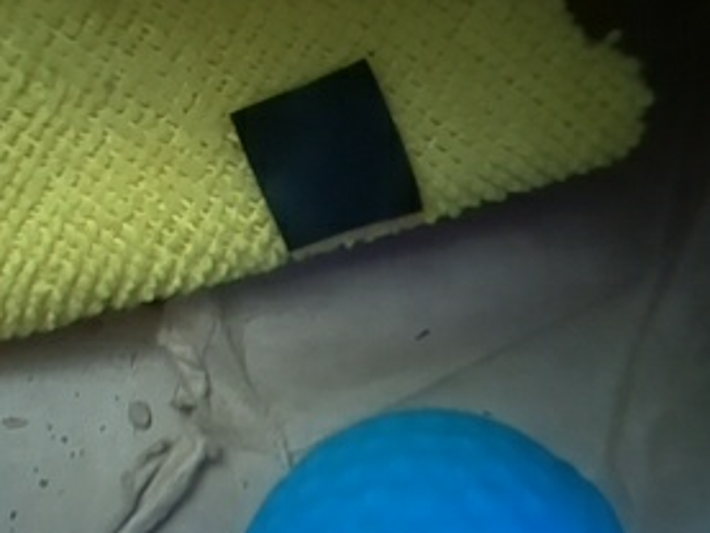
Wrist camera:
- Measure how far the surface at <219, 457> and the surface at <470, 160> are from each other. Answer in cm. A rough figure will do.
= 5
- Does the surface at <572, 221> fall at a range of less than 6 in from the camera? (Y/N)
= Y
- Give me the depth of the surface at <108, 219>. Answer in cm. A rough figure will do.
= 10
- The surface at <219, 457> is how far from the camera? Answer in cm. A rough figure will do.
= 11
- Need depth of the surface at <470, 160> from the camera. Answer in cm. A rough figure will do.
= 10
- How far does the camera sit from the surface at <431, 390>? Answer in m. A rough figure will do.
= 0.11
